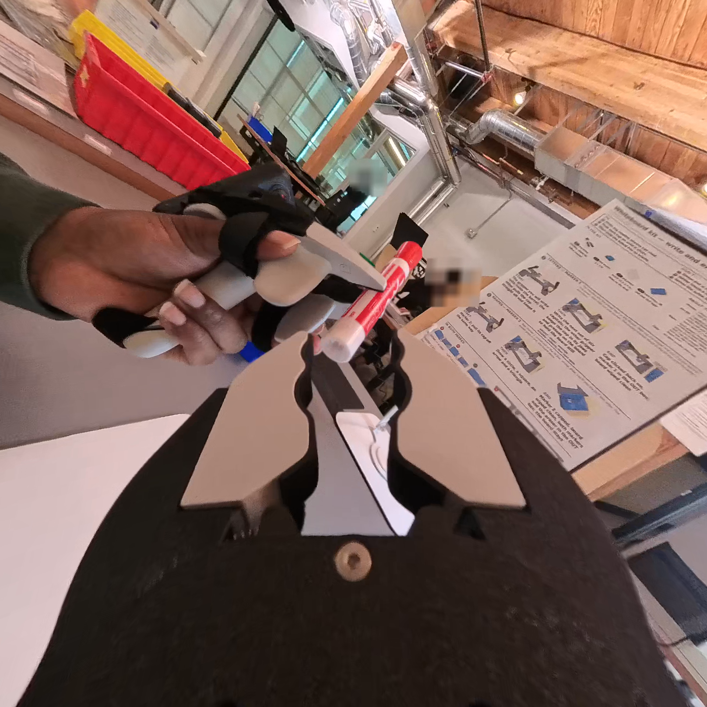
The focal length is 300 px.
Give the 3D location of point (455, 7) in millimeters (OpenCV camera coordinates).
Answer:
(1184, -4007, 3436)

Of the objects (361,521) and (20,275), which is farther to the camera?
(361,521)

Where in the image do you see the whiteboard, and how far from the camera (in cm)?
[57,496], 20.0 cm

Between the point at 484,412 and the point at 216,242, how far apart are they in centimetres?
16.5

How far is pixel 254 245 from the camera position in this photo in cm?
16.0

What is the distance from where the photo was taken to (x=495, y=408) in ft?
0.282

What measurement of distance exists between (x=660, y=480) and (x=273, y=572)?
373.9 cm

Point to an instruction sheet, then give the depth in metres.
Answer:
[574, 344], 0.435 metres

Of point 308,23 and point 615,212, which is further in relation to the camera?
point 308,23

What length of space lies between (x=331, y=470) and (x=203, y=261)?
1.113 ft

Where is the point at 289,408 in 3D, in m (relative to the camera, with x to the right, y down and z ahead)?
(-0.019, 0.016, 0.086)

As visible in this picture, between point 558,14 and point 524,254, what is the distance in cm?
240.2

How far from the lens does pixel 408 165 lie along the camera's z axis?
490.3 cm

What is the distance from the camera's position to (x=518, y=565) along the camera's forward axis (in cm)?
4.9

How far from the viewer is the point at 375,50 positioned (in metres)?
4.087

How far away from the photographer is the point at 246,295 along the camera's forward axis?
19.6cm

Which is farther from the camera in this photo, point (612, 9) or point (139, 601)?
point (612, 9)

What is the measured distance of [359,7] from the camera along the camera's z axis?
391.1 cm

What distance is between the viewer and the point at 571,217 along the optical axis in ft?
13.056
